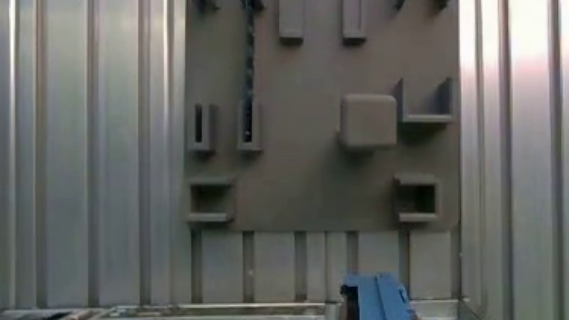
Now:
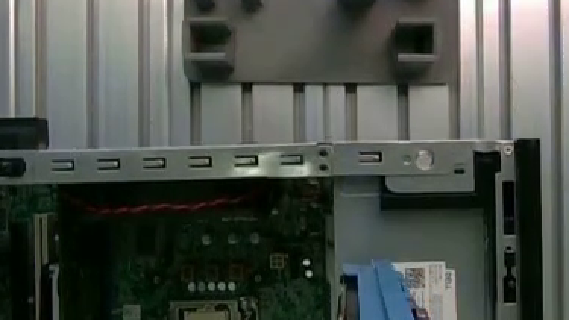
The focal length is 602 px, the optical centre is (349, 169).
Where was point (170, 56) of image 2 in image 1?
[171, 203]
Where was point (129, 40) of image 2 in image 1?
[130, 186]
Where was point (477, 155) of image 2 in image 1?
out of view
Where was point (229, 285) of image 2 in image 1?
out of view
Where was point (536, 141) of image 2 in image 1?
out of view
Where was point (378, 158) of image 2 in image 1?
out of view
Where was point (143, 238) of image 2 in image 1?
out of view
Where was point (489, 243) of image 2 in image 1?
out of view
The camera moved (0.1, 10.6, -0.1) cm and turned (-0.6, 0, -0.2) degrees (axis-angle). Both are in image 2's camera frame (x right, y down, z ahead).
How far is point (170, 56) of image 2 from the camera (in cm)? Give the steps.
Match in image 1: (171, 203)
Lens distortion: small
Without the rotation = (171, 203) rotated by (0.6, 0, 0.2) degrees = (171, 196)
Shift in y = 196 − 56 = 140 px
Pixels from centre = 196 − 169 = 27 px
Depth = (focal length × move down − pixels from centre × move ahead) ÷ shift = (602 × 10.6 − 27 × (-0.1)) ÷ 140 = (6381.2 − (-2.7)) ÷ 140 = 6383.9 ÷ 140 = 45.6 cm
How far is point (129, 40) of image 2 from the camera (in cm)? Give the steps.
Match in image 1: (130, 186)
Lens distortion: small
Without the rotation = (130, 186) rotated by (0.6, 0, 0.2) degrees = (130, 179)
Shift in y = 179 − 40 = 139 px
Pixels from centre = 179 − 169 = 10 px
Depth = (focal length × move down − pixels from centre × move ahead) ÷ shift = (602 × 10.6 − 10 × (-0.1)) ÷ 139 = (6381.2 − (-1)) ÷ 139 = 6382.2 ÷ 139 = 45.9 cm
